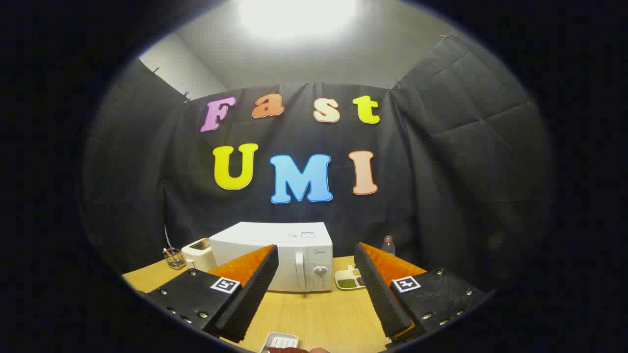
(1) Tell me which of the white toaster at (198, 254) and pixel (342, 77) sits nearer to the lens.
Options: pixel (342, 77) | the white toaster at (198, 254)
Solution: the white toaster at (198, 254)
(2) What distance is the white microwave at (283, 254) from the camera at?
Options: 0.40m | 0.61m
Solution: 0.40m
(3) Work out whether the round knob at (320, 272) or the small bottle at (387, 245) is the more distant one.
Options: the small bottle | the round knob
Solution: the small bottle
